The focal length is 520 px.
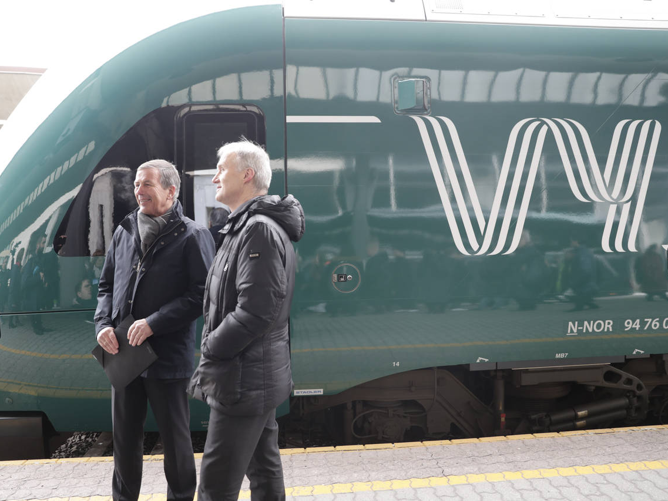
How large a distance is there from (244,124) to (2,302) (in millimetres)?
1746

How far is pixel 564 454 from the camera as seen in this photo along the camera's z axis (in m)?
3.09

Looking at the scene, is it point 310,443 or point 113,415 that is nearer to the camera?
point 113,415

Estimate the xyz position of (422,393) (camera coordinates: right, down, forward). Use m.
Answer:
(0.59, 0.96, 3.51)

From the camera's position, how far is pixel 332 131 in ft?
10.1

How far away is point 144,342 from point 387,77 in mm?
2045

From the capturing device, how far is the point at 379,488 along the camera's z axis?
2.71 m

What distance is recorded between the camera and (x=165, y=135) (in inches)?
121

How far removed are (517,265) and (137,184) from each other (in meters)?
2.25

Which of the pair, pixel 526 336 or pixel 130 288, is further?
pixel 526 336

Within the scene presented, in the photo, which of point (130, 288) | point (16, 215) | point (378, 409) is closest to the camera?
point (130, 288)

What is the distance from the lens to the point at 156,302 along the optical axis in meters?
2.25

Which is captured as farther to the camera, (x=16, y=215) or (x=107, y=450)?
(x=107, y=450)

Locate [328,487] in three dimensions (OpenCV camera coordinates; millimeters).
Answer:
(-28, 1244, 2723)

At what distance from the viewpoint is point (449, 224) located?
3.17 meters

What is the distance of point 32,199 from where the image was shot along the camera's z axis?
3.01 m

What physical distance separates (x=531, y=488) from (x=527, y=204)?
1.63 m

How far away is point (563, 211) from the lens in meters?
3.28

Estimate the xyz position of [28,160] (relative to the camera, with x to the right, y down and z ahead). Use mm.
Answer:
(-1793, -531, 3044)

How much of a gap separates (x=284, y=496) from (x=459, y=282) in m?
1.66

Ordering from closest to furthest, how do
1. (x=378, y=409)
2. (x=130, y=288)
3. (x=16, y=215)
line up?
(x=130, y=288) < (x=16, y=215) < (x=378, y=409)

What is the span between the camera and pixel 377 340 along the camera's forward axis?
3.17 meters

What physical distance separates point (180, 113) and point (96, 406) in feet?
6.07
